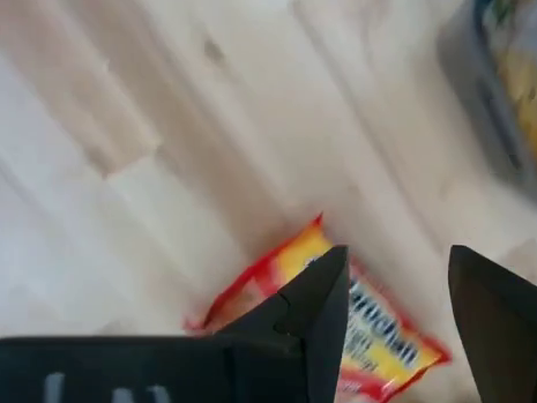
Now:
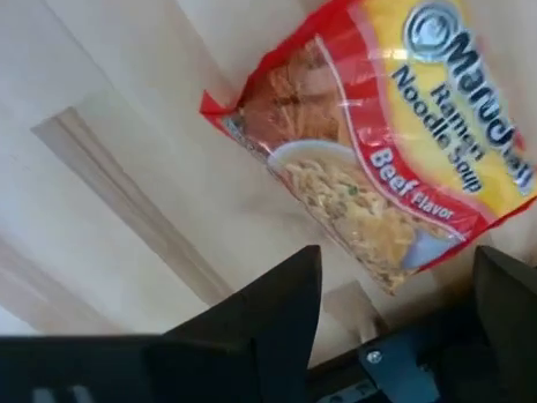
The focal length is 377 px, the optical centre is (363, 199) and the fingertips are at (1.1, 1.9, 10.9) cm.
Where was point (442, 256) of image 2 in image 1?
out of view
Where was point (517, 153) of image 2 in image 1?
[402, 336]
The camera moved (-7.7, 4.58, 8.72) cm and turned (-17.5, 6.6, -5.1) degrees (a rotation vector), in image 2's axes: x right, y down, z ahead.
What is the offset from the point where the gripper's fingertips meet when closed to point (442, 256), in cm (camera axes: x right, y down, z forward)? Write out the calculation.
In image 1: out of view, so can't triangulate
Estimated depth: about 19.7 cm
Right of the camera = (x - centre x) * depth / focal length = (442 - 363) * 19.7 / 377 = 4.1 cm
Down from the camera = (y - centre y) * depth / focal length = (256 - 199) * 19.7 / 377 = 3.0 cm
Offset = (right, down, depth) - fingertips = (4.1, 3.0, 19.7) - (1.1, 1.9, 10.9) = (3.0, 1.1, 8.8) cm
Would the fingertips close on that exact spot? no
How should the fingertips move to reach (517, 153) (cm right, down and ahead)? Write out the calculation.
In image 1: (402, 336)
Lens distortion: small
With the camera's turn undone = (402, 336) rotated by (17.5, -6.6, 5.1) degrees = (351, 216)
Shift in x = 351 - 517 = -166 px
Pixels from centre = 351 - 363 = -12 px
Depth = (focal length * move right - pixels from centre * move ahead) / shift = (377 * (-7.7) - (-12) * 8.72) / (-166) = (-2902.9 - (-104.64)) / (-166) = -2798.26 / (-166) = 16.9 cm
Right of the camera = (x - centre x) * depth / focal length = (517 - 363) * 16.9 / 377 = 6.9 cm
Down from the camera = (y - centre y) * depth / focal length = (153 - 199) * 16.9 / 377 = -2.1 cm
Offset = (right, down, depth) - fingertips = (6.9, -2.1, 16.9) - (1.1, 1.9, 10.9) = (5.8, -4.0, 6.0) cm
Would the fingertips close on that exact spot? no
